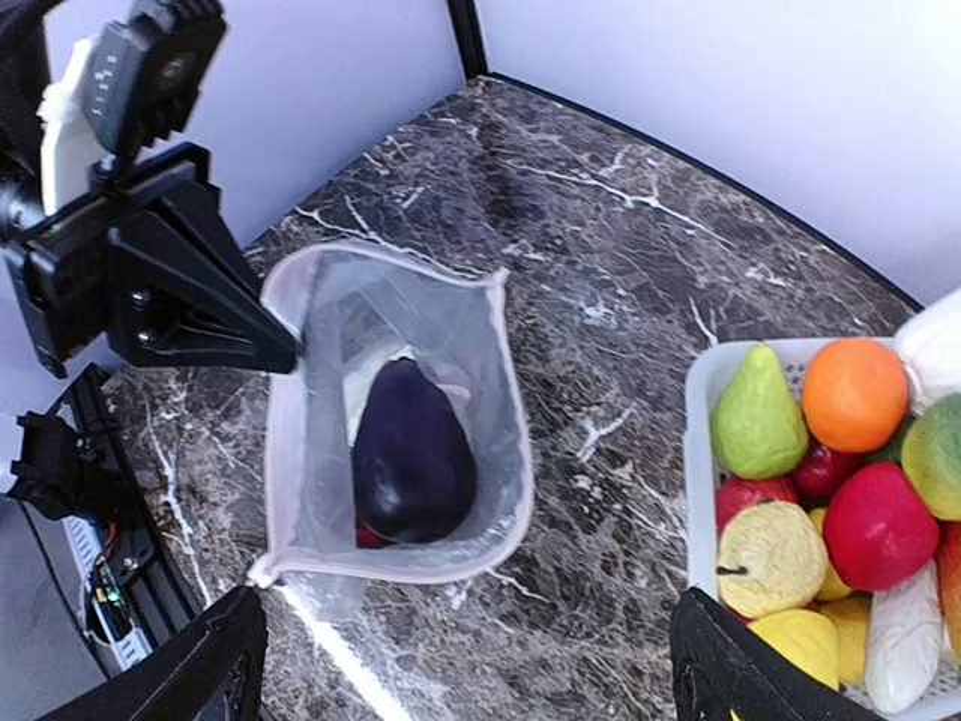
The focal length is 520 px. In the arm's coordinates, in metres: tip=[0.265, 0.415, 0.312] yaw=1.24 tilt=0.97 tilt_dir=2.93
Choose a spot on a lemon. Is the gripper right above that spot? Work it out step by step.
Lemon: pixel (849, 615)
Going straight down, the gripper lands at: (536, 623)
Gap right in the picture ≈ 0.220 m
Gap up in the picture ≈ -0.026 m
Picture right, in the arm's axes = (cos(yaw), sin(yaw)) = (cos(1.24), sin(1.24)) = (0.325, 0.946)
Picture up, in the arm's axes = (-sin(yaw), cos(yaw)) = (-0.946, 0.325)
Move = gap right * picture right + gap up * picture up = 0.220 * (0.325, 0.946) + (-0.026) * (-0.946, 0.325) = (0.096, 0.200) m
Target = tip + move = (0.265, 0.415) + (0.096, 0.200) = (0.361, 0.615) m
Length of the move = sqrt(0.096^2 + 0.200^2) = 0.222 m
Lined up (within 0.02 m)? 0.222 >= 0.02, so no
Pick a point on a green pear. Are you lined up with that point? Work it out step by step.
Green pear: pixel (759, 431)
Going straight down, the gripper lands at: (536, 623)
Gap right in the picture ≈ 0.149 m
Gap up in the picture ≈ 0.100 m
Picture right, in the arm's axes = (cos(yaw), sin(yaw)) = (cos(1.24), sin(1.24)) = (0.325, 0.946)
Picture up, in the arm's axes = (-sin(yaw), cos(yaw)) = (-0.946, 0.325)
Move = gap right * picture right + gap up * picture up = 0.149 * (0.325, 0.946) + 0.100 * (-0.946, 0.325) = (-0.046, 0.173) m
Target = tip + move = (0.265, 0.415) + (-0.046, 0.173) = (0.219, 0.588) m
Length of the move = sqrt((-0.046)^2 + 0.173^2) = 0.179 m
Lined up (within 0.02 m)? 0.179 >= 0.02, so no
